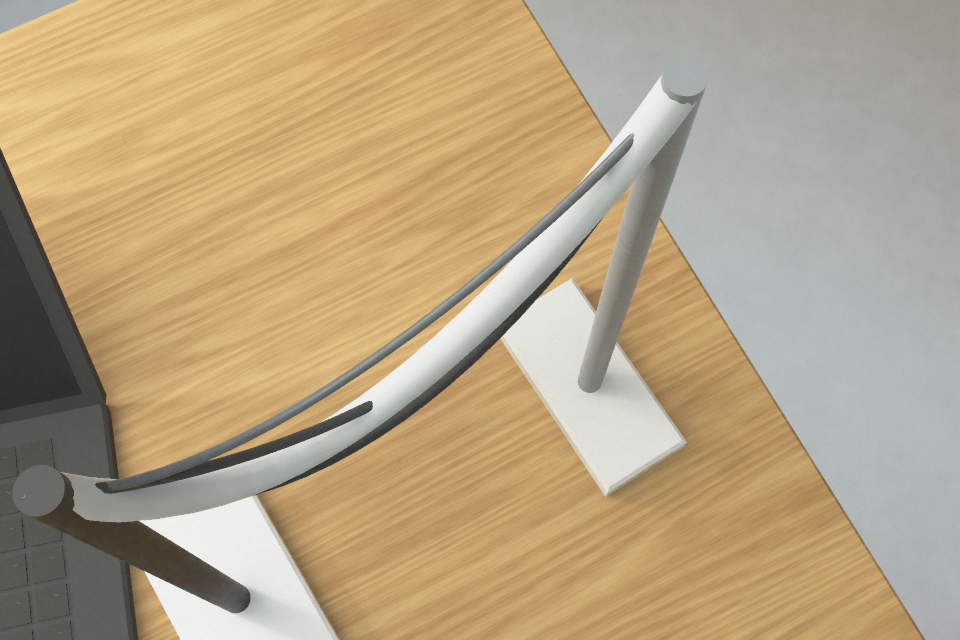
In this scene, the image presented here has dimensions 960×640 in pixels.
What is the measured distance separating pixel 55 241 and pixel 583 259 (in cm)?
29.8

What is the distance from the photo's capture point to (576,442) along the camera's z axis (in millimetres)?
631

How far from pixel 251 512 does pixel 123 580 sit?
0.072 metres

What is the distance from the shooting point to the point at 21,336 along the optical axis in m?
0.603

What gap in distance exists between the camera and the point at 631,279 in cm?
47.9

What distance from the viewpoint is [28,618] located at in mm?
603

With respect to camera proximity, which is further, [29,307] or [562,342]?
[562,342]

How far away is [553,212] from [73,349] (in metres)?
0.333

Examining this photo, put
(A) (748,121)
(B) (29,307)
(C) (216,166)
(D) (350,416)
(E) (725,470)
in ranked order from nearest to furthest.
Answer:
1. (D) (350,416)
2. (B) (29,307)
3. (E) (725,470)
4. (C) (216,166)
5. (A) (748,121)

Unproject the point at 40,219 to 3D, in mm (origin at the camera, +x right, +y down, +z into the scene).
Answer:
(-250, -57, 687)

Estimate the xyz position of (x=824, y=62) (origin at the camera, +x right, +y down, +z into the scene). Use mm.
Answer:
(461, -344, 1616)

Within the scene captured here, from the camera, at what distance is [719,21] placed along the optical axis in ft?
5.368

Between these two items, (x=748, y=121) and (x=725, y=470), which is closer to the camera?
(x=725, y=470)

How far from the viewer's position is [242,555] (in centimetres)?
61.1

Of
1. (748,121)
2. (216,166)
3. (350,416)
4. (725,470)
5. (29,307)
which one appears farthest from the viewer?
(748,121)

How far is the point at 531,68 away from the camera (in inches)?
28.29

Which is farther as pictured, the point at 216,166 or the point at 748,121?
the point at 748,121

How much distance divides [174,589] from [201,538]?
0.092ft

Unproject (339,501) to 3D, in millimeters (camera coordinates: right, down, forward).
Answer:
(-74, 95, 635)

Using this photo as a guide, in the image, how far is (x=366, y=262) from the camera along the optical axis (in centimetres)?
67.9

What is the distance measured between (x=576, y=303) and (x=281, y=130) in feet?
0.666

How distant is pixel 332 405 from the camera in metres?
0.652

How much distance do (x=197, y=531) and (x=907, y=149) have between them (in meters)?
1.233
